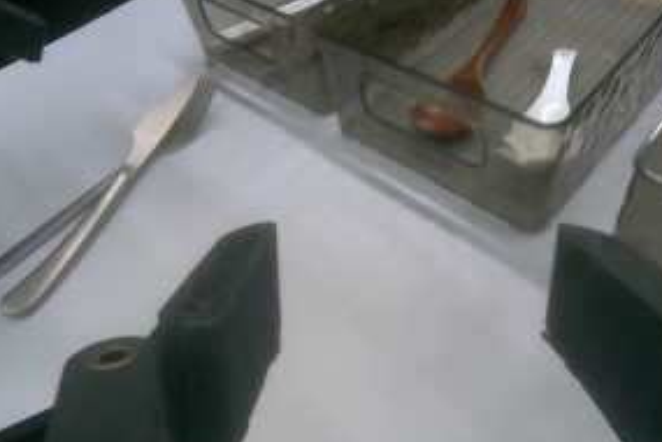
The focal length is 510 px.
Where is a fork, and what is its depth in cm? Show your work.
Location: (180, 112)
Edge pixels: (6, 313), (210, 74)
Size in the image = sqrt((210 - 6)^2 + (313 - 74)^2) = 314 px
Physical size ≈ 21.0 cm
Distance from the camera = focal length * physical size / size in the image = 510 * 21.0 / 314 = 34.1 cm
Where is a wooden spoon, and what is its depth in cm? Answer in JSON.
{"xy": [428, 122], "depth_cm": 30.6}
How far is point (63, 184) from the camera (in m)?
0.346
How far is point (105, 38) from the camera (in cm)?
46.4
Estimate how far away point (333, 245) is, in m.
0.283
